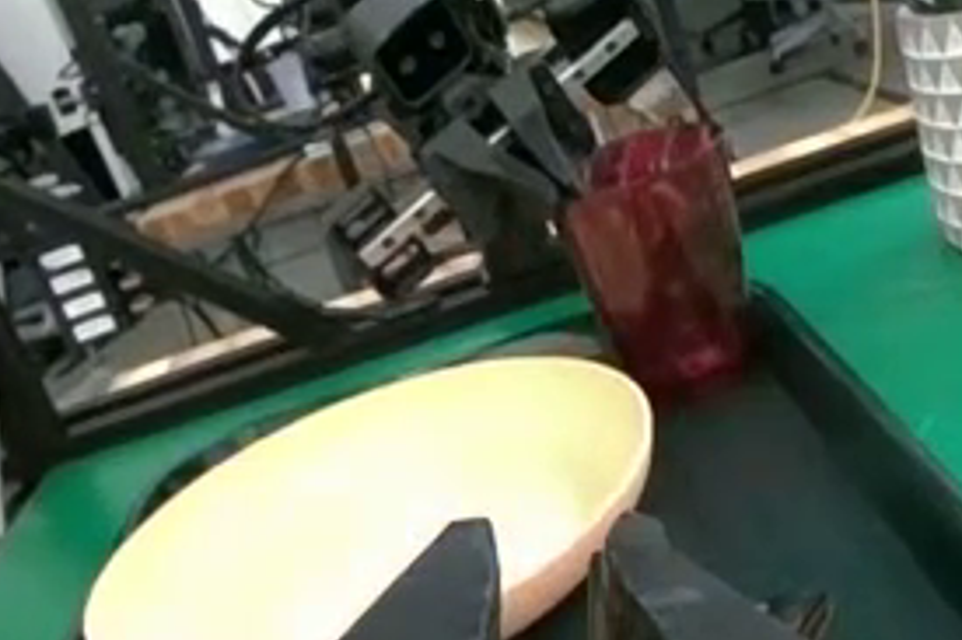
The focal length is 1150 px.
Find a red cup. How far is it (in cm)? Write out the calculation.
Location: (652, 225)
Endpoints: (581, 275), (740, 249)
Size in the image = sqrt((740 - 581)**2 + (275 - 249)**2) = 161 px
Real size ~ 7.9 cm
Depth = focal length * real size / size in the image = 1150 * 7.9 / 161 = 56.4 cm
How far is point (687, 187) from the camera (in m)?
0.542
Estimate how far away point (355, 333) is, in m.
0.885
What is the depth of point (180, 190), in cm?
210.0
